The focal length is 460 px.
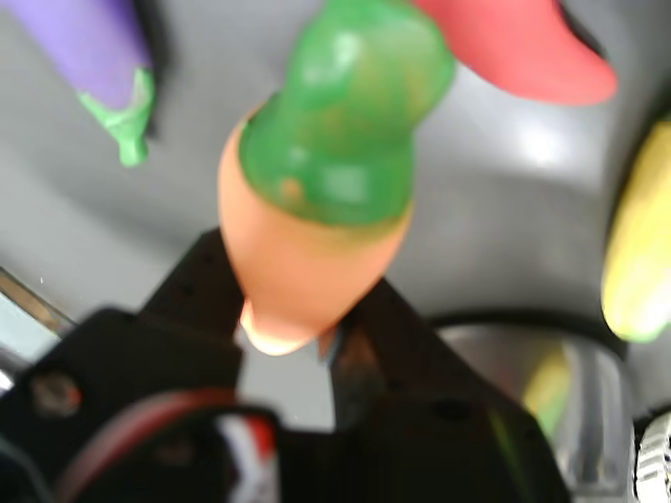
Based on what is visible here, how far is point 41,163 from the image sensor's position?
8.24 inches

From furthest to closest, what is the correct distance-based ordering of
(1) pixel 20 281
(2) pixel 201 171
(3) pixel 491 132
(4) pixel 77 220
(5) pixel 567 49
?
(1) pixel 20 281 → (4) pixel 77 220 → (2) pixel 201 171 → (3) pixel 491 132 → (5) pixel 567 49

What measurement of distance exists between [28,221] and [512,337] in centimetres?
31.3

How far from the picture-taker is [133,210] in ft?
0.726

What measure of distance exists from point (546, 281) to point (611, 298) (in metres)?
0.046

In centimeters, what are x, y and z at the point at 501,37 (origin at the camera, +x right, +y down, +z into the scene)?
(4.2, -5.1, 8.9)

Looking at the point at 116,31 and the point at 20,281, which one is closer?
the point at 116,31

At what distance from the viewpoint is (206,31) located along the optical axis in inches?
5.27

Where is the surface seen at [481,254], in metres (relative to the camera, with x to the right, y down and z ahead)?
(0.069, 0.000, 0.190)

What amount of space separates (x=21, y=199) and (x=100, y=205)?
0.264 feet

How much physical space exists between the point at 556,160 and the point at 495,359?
0.101m

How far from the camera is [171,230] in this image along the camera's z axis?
227 mm

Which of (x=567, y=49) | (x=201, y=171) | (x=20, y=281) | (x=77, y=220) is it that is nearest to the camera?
(x=567, y=49)

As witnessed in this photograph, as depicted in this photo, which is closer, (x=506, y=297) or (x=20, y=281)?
(x=506, y=297)

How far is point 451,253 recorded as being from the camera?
0.195 m

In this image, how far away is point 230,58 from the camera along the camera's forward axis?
141 mm

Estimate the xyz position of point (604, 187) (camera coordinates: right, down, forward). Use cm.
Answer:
(10.6, -2.6, 14.3)

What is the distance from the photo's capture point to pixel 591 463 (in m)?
0.156

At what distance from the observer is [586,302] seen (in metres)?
0.196

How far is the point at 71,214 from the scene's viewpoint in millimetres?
239

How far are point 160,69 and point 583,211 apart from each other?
0.567ft

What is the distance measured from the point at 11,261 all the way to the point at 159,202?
0.235 metres

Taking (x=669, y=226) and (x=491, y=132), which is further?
(x=491, y=132)
